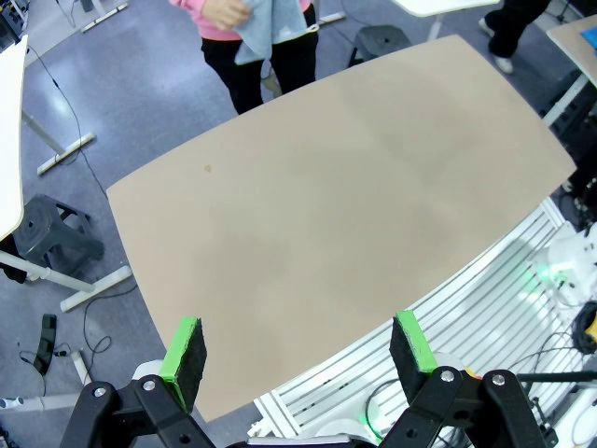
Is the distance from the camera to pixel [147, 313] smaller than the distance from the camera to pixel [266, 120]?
Nope
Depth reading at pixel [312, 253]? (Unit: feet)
2.3 feet
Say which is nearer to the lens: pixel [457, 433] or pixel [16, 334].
Pixel [457, 433]
